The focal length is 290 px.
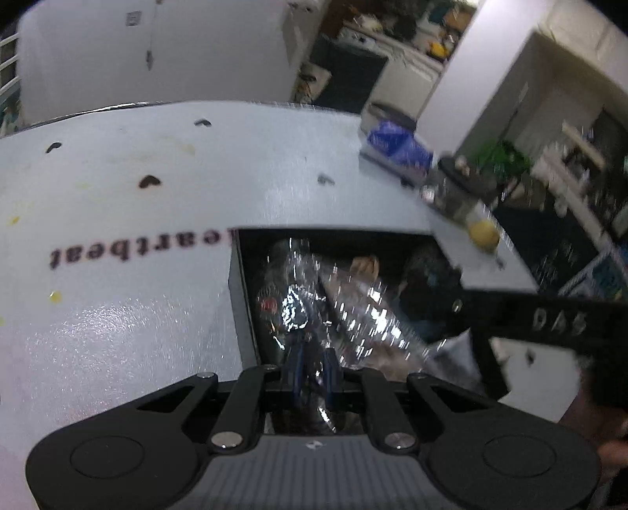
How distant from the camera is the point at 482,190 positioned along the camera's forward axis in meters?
0.391

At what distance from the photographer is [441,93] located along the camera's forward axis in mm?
1452

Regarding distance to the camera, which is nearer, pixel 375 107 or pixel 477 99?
pixel 375 107

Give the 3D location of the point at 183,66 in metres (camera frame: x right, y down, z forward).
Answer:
(-0.461, -0.779, 0.756)

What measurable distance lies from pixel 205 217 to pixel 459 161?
14.88 inches

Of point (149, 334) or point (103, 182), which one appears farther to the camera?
point (103, 182)

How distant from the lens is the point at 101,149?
301mm

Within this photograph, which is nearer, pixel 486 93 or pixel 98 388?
pixel 98 388

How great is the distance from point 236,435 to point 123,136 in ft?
1.491

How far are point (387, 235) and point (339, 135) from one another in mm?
326

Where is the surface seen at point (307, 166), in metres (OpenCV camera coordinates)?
(-0.008, -0.169, 0.398)

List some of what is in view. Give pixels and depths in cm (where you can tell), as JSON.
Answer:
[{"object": "box", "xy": [245, 298], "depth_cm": 16.6}, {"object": "crinkly clear-wrapped packet", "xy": [298, 310]}]

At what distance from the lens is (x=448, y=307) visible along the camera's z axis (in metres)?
0.207

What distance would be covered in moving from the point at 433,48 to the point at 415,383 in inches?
88.54

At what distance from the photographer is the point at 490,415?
6.1cm

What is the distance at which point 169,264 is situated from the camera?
9.66 inches

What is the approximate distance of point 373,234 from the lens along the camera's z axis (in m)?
0.254

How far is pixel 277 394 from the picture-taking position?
3.59 inches
